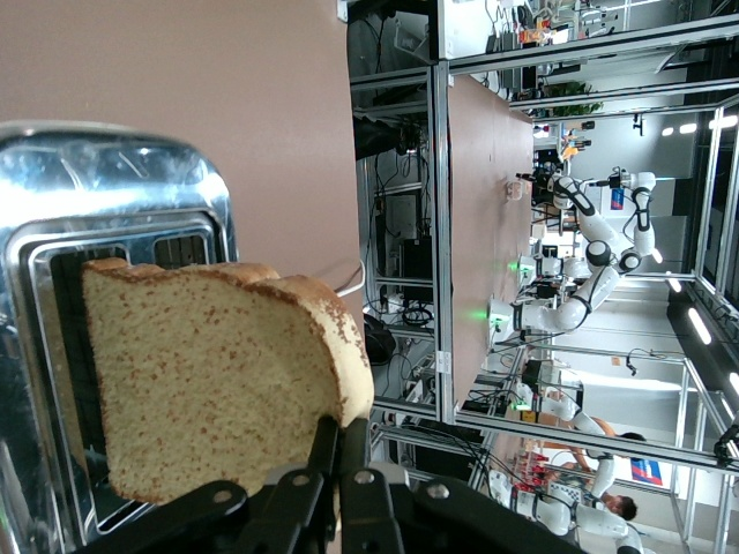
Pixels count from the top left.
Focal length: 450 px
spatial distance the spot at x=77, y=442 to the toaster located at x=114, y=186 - 12.0 cm
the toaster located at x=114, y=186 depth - 21.1 cm
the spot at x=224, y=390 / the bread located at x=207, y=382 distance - 0.9 cm
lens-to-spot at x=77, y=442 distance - 20.4 cm
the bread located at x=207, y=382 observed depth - 17.4 cm
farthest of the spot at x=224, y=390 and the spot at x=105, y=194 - the spot at x=105, y=194
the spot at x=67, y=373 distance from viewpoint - 19.8 cm
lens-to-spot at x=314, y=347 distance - 14.7 cm
